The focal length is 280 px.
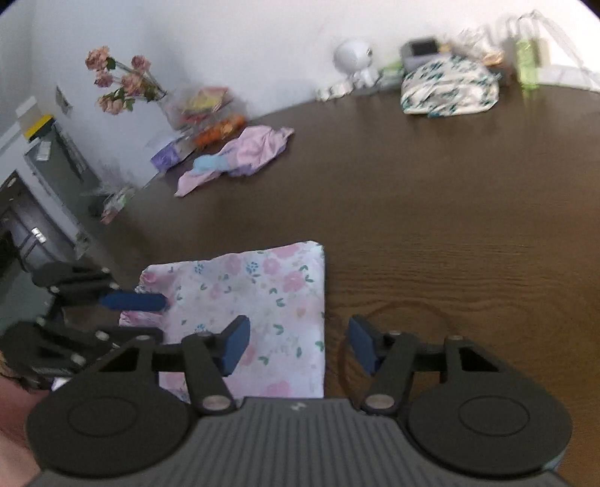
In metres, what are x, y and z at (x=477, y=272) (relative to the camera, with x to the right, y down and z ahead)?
(0.125, 0.012, 0.169)

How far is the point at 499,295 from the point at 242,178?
0.43 meters

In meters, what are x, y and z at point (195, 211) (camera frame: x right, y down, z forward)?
(-0.188, -0.079, 0.477)

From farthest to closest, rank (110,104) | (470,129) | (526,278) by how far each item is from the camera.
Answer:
(110,104) → (470,129) → (526,278)

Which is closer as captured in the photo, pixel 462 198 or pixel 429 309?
pixel 429 309

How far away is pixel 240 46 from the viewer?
2.109 feet

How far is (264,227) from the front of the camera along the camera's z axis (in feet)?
1.09

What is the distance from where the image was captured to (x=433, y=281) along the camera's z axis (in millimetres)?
183

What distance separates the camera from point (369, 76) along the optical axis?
20.41 inches

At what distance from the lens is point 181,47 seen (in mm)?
715

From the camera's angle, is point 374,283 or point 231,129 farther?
point 231,129

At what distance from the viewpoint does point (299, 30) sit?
539 millimetres

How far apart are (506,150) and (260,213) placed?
31.2 centimetres

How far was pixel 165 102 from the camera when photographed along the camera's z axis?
2.688ft

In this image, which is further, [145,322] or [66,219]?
[66,219]

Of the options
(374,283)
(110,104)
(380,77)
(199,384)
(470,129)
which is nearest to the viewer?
(199,384)

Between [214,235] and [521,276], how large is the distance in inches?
14.07

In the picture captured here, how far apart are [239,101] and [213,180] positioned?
43.4cm

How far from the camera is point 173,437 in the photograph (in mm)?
40

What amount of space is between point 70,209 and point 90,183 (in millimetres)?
382

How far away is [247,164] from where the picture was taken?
45.7 centimetres

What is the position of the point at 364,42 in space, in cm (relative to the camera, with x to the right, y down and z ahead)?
(13.7, -45.8, 46.7)

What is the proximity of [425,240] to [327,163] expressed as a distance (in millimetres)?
209
